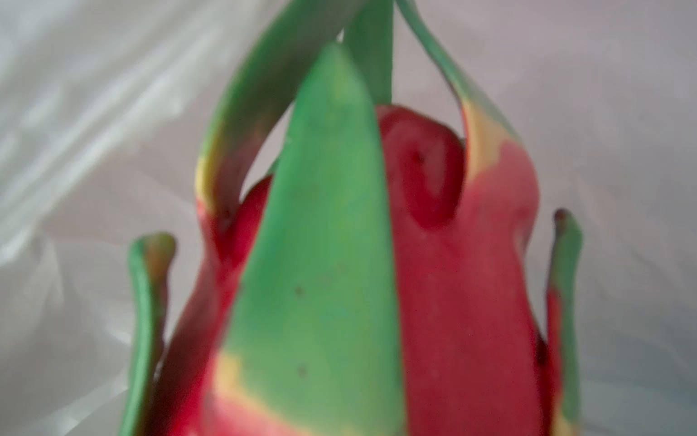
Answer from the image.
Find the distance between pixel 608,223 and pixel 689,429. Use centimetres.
About 13.1 cm
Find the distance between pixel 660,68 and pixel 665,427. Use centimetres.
About 26.9 cm
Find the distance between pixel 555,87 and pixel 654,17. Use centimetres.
About 10.3 cm
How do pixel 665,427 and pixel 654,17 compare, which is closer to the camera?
Pixel 665,427
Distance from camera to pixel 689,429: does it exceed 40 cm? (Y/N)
N
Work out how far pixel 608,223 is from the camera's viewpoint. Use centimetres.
About 22.8 cm
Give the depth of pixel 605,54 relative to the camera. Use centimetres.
About 28.1 cm
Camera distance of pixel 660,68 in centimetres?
About 25.5 cm
